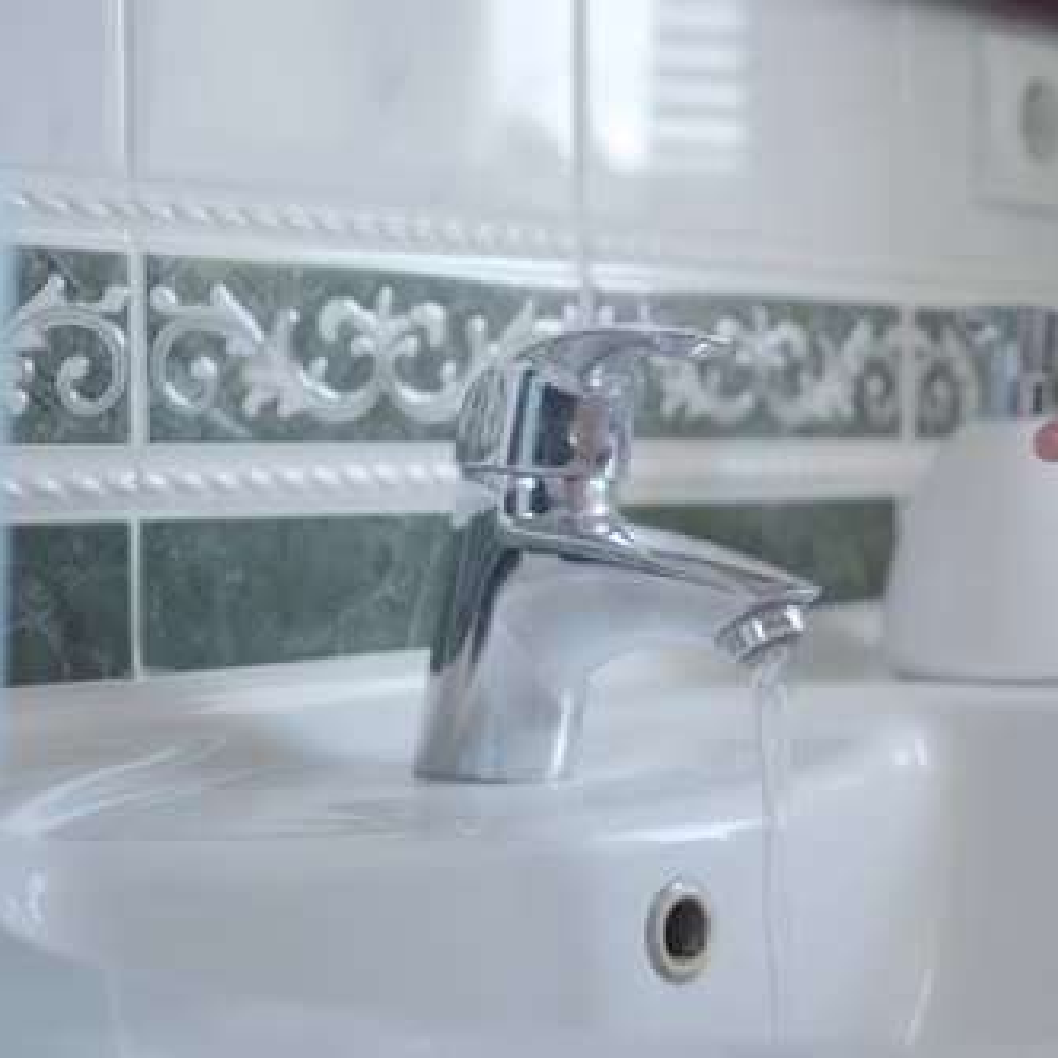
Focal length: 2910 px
For this image, determine the depth of the white plastic container seen at <1021, 549>. Give it in inches. Digits only.

45.3

Need depth of the chrome faucet seen at <568, 562> from the camera. Give it in inches. Digits only.

38.0

